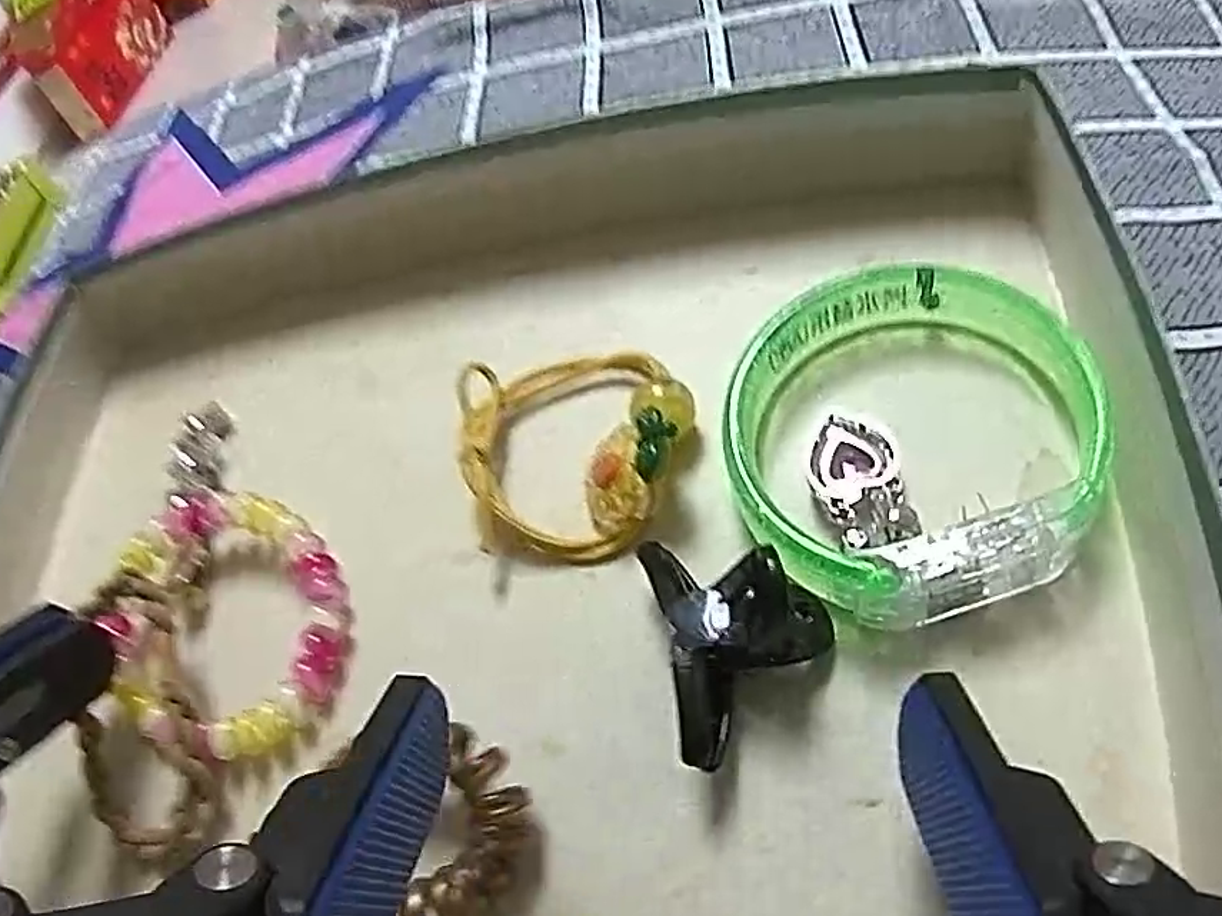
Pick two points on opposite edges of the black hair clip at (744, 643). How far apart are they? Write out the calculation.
Physical span ≈ 2.9 cm
Edge pixels: (669, 660), (833, 624)
Span in pixels = √((833 - 669)² + (660 - 624)²) = 168 px
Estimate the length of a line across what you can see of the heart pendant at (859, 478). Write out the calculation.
Physical span ≈ 1.8 cm
Edge pixels: (812, 494), (898, 466)
Span in pixels = √((898 - 812)² + (494 - 466)²) = 90 px
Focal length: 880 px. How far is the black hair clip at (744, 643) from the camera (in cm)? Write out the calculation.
Distance from the camera = focal length · physical span / span in pixels = 880 · 2.9 / 168 = 15.2 cm
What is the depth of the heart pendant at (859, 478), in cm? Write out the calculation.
Distance from the camera = focal length · physical span / span in pixels = 880 · 1.8 / 90 = 17.6 cm
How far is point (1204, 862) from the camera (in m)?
0.112
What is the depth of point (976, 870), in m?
0.086
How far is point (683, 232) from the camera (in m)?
0.212
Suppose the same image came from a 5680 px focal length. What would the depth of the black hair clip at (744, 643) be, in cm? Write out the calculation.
Distance from the camera = focal length · physical span / span in pixels = 5680 · 2.9 / 168 = 98.0 cm
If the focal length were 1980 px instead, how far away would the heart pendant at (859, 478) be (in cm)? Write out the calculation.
Distance from the camera = focal length · physical span / span in pixels = 1980 · 1.8 / 90 = 39.6 cm
